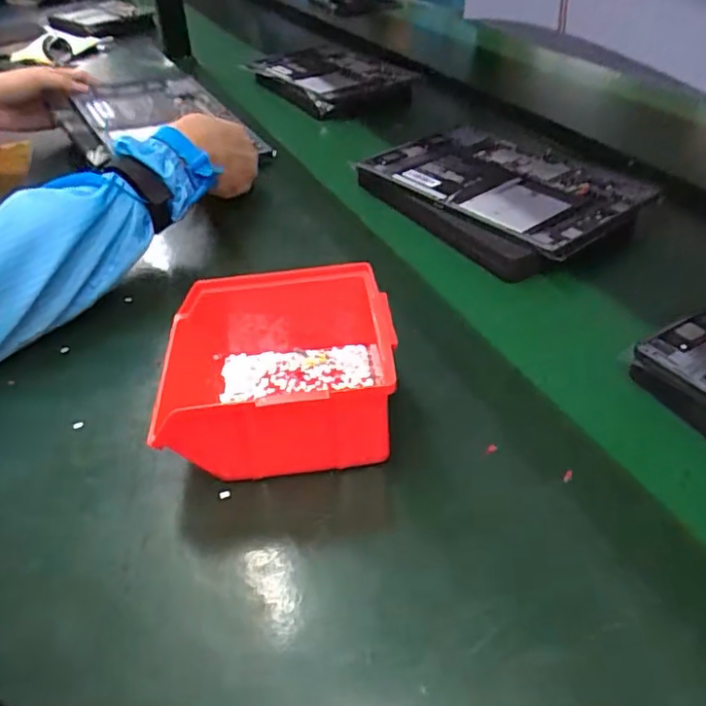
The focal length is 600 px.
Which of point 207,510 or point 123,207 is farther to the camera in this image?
point 123,207

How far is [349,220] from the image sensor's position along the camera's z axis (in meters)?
0.58

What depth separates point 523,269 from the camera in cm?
50.2

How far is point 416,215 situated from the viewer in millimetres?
590

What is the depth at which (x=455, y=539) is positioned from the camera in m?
0.31

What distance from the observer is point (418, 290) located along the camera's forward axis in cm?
49.9

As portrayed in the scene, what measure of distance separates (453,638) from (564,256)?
32.6cm

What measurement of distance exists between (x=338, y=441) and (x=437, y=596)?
0.09 m

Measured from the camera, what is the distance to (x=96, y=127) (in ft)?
2.29

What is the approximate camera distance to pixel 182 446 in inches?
12.55

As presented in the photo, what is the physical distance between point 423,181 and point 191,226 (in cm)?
23.6

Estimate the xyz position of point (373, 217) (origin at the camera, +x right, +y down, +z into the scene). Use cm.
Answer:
(2.2, -14.2, 63.0)

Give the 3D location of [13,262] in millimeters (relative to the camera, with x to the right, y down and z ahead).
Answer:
(-239, -64, 421)

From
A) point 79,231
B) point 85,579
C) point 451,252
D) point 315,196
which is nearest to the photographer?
point 85,579

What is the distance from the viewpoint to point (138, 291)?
51.4 cm

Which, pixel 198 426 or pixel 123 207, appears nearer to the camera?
pixel 198 426

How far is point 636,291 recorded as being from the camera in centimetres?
55.9

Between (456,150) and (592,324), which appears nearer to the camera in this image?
(592,324)

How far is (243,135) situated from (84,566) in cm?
41.8

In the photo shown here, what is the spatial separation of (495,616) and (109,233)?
1.222ft

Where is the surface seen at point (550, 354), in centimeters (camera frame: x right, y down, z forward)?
(19.2, 0.1, 58.2)

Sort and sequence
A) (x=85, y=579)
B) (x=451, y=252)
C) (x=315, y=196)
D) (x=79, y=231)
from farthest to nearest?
(x=315, y=196)
(x=451, y=252)
(x=79, y=231)
(x=85, y=579)

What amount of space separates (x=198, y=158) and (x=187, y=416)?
0.951ft
